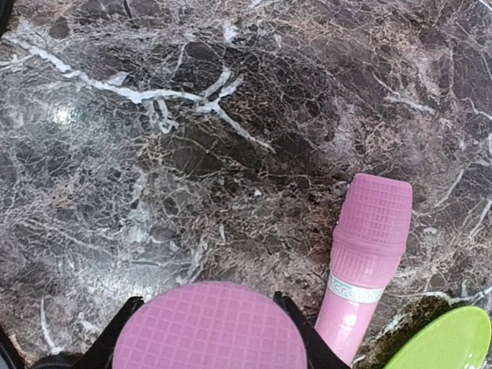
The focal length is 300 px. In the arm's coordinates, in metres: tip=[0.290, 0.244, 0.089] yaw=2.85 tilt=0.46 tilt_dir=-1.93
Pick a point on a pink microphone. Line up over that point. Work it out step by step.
Pink microphone: at (370, 233)
Spot straight below the gripper: (204, 247)
Gap right in the picture ≈ 0.084 m
Gap up in the picture ≈ 0.015 m
Picture right, in the arm's axes = (cos(yaw), sin(yaw)) = (cos(2.85), sin(2.85)) = (-0.958, 0.287)
Picture up, in the arm's axes = (-sin(yaw), cos(yaw)) = (-0.287, -0.958)
Move = gap right · picture right + gap up · picture up = 0.084 · (-0.958, 0.287) + 0.015 · (-0.287, -0.958) = (-0.085, 0.010) m
New position = tip + move = (0.290, 0.244) + (-0.085, 0.010) = (0.205, 0.254) m
Length of the move = √((-0.085)² + 0.010²) = 0.086 m
Lined up already (within 0.02 m)? 0.086 ≥ 0.02, so no
